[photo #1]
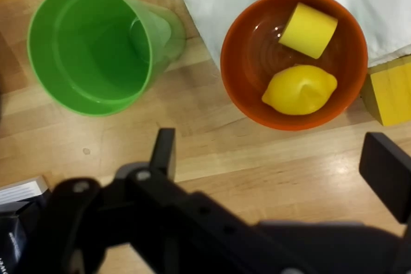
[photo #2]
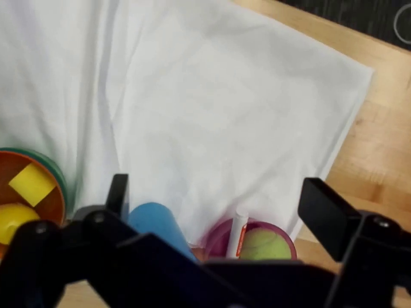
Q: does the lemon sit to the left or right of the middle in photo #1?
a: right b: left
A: a: right
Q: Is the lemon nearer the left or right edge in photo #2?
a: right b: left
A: b: left
